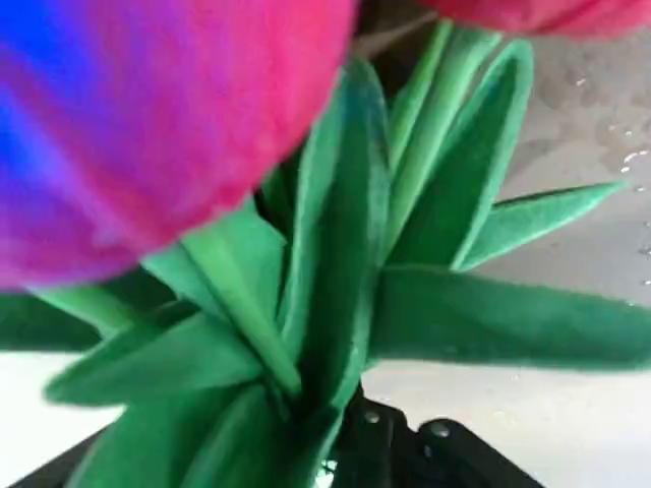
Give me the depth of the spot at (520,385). 7.4in
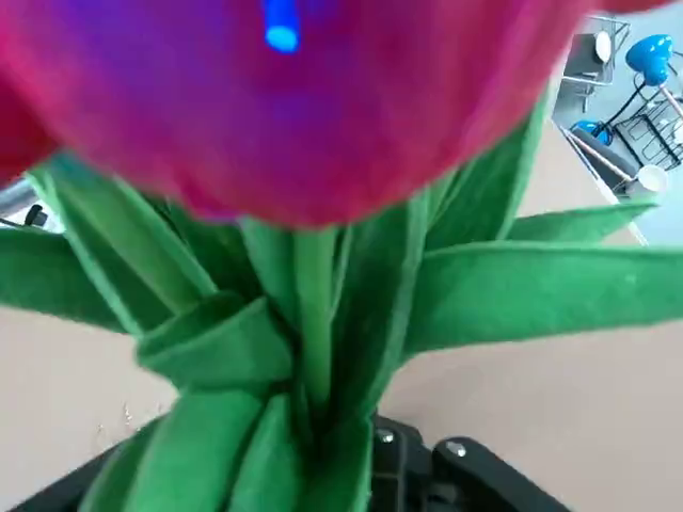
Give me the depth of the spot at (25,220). 22.0in
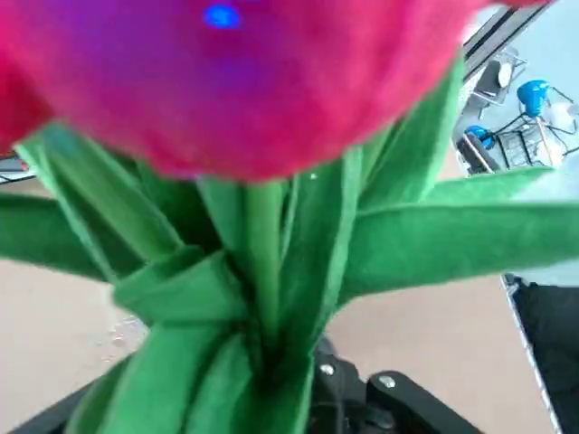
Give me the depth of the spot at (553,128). 65.2in
